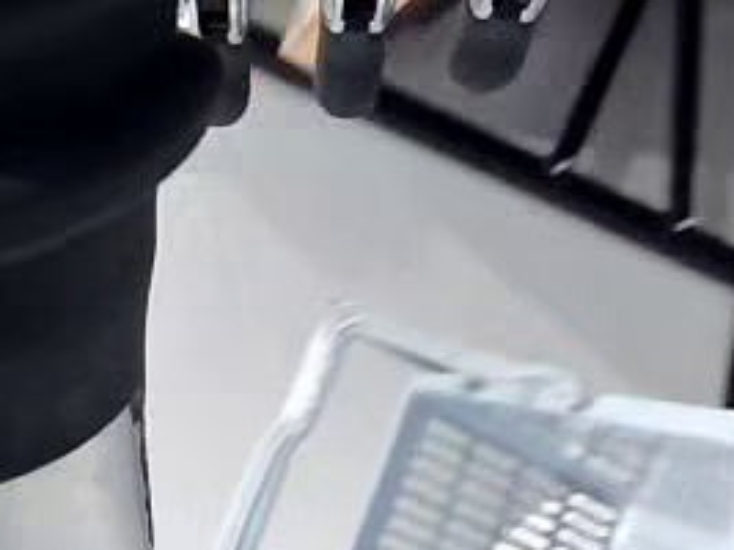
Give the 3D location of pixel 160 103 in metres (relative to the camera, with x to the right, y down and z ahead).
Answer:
(-0.015, -0.012, 0.058)

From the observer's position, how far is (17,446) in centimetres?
8.0

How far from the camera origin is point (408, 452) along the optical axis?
632 millimetres

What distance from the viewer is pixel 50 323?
0.243 ft

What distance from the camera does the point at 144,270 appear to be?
8.3 centimetres

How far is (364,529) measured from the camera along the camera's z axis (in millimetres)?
610

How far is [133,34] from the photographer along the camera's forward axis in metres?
0.055

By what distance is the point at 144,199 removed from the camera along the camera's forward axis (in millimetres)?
70

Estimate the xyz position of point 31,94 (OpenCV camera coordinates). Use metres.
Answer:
(-0.023, -0.012, 0.054)

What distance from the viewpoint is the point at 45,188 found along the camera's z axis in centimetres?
5.9

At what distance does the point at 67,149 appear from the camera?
5.8 cm
